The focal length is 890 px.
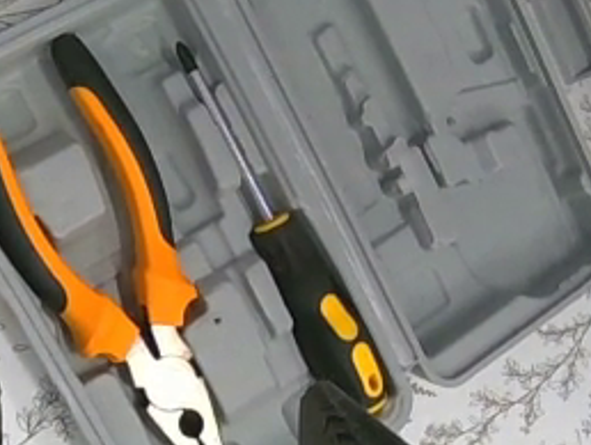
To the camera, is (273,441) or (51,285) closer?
(51,285)

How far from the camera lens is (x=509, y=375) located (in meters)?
0.41

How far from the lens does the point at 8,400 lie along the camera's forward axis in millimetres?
306

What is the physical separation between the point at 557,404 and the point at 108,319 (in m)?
0.23

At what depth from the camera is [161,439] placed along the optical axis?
0.32 metres

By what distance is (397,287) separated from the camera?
1.243 feet

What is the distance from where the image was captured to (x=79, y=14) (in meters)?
0.30

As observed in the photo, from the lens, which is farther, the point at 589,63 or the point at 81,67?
the point at 589,63

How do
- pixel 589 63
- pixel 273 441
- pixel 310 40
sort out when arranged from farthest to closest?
pixel 589 63
pixel 310 40
pixel 273 441

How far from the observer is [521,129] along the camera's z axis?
412 mm

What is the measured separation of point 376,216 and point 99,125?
129mm

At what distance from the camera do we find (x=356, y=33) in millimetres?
377

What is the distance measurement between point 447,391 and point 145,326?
149 mm

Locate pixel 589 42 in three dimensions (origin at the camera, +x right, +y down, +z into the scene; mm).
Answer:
(120, -74, 393)

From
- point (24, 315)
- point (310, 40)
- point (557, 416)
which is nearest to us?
point (24, 315)

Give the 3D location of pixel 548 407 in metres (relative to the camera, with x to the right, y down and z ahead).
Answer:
(0.114, 0.085, 0.420)

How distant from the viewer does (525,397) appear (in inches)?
16.31

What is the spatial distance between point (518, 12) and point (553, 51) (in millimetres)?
22

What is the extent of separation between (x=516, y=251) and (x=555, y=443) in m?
0.09

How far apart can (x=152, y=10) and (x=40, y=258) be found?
10.8 centimetres

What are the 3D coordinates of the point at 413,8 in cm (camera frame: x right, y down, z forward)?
(4.6, -8.6, 37.9)

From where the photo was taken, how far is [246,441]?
0.34m
